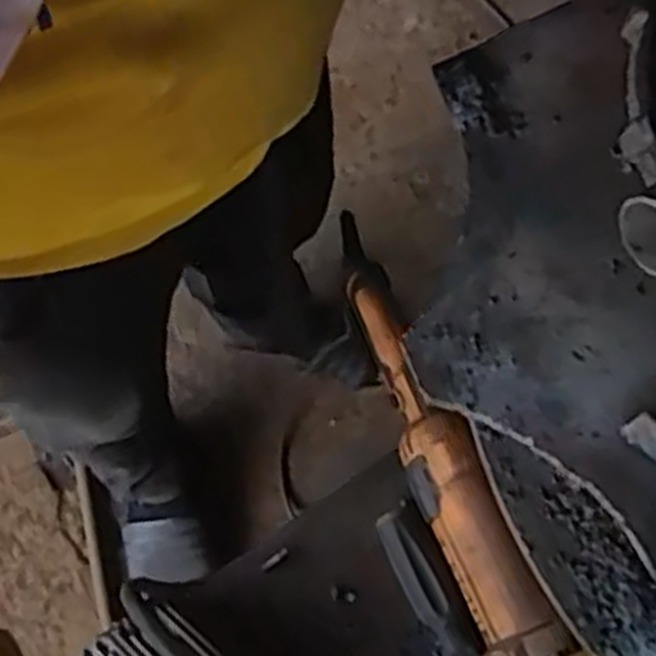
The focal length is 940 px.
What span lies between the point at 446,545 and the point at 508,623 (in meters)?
0.07

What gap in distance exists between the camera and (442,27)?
1.50 metres

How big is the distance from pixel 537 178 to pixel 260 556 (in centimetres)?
35.6

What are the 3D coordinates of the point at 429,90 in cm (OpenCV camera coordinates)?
(15.1, -35.4, 141.9)

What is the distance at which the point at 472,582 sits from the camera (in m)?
0.60

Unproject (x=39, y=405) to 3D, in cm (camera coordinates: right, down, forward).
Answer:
(-17.4, 4.7, 56.1)

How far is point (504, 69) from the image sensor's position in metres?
0.40

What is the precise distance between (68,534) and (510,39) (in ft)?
3.01

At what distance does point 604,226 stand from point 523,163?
0.04 metres

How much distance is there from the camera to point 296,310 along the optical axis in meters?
1.25

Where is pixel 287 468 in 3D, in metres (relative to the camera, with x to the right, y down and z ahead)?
(-0.052, 0.180, 1.200)

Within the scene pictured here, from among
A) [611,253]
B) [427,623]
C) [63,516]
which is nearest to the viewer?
[611,253]

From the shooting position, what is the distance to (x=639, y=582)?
35.1cm

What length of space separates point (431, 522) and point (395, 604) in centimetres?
6.5

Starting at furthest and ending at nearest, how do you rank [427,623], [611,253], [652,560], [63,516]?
[63,516] > [427,623] > [611,253] > [652,560]

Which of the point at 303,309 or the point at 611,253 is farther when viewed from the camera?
the point at 303,309

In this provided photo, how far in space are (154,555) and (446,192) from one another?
65.4cm

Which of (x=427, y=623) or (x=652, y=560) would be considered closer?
(x=652, y=560)

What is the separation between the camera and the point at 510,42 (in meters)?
0.41

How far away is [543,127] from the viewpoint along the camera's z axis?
398mm

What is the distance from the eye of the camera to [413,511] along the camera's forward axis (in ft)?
2.08

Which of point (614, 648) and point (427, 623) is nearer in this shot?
point (614, 648)

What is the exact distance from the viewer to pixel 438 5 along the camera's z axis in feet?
4.96
